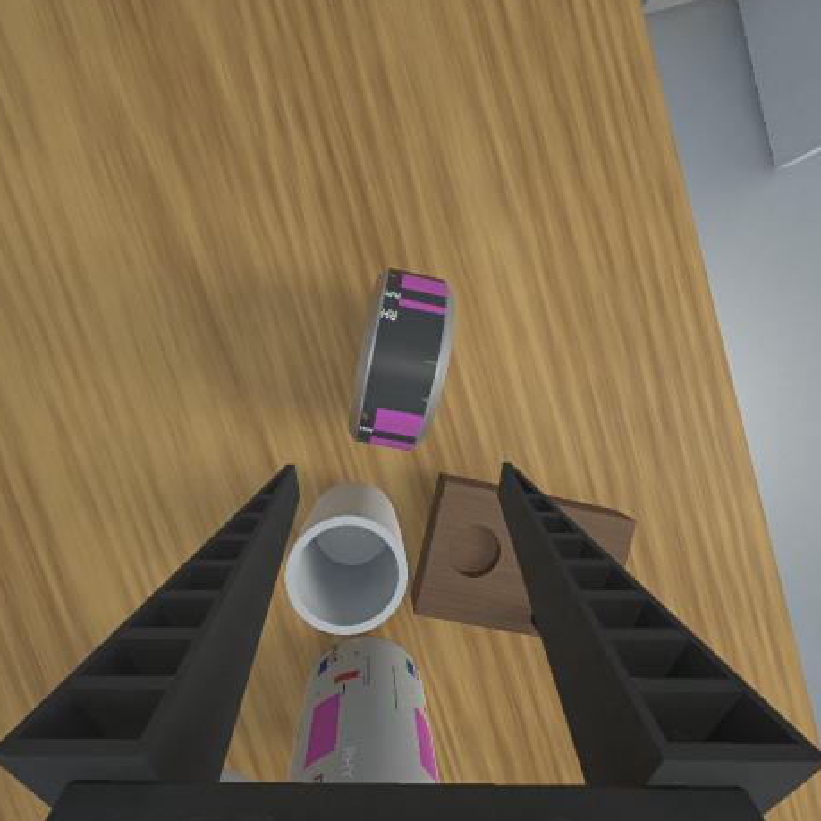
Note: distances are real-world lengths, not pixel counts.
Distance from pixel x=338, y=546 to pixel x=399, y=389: 12.8cm
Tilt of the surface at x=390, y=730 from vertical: 0°
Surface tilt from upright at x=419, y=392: 73°
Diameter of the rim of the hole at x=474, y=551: 3.2cm
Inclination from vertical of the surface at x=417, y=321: 70°
